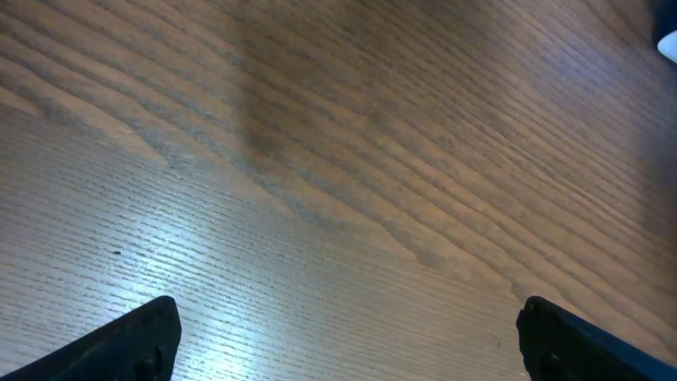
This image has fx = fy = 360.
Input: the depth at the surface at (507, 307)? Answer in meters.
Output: It's about 0.256 meters away.
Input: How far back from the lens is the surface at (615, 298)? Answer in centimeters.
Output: I'd say 27.8 centimeters.
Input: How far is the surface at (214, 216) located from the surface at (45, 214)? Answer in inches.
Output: Somewhere around 3.2 inches.
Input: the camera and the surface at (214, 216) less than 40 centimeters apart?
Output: yes
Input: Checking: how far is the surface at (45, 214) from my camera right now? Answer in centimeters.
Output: 18.2 centimeters or so.
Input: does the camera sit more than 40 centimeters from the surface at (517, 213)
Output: no
